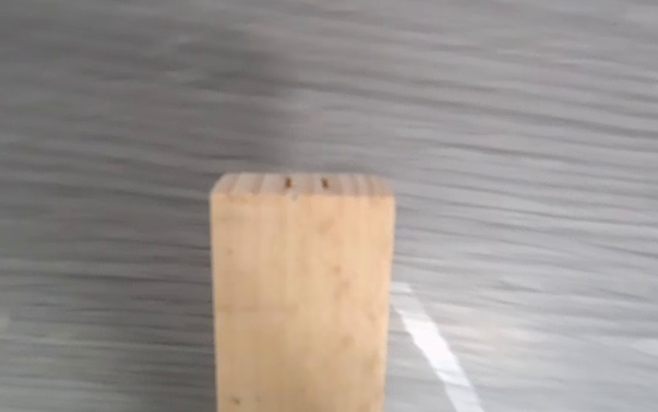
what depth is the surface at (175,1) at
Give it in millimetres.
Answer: 95 millimetres
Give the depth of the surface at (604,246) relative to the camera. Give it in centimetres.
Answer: 12.0 centimetres
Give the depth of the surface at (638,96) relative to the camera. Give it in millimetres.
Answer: 113 millimetres
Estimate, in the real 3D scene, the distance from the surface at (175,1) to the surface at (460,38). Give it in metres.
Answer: 0.056 metres
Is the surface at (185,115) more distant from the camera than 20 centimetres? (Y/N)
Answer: N
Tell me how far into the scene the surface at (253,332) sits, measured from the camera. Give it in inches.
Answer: 2.8 inches
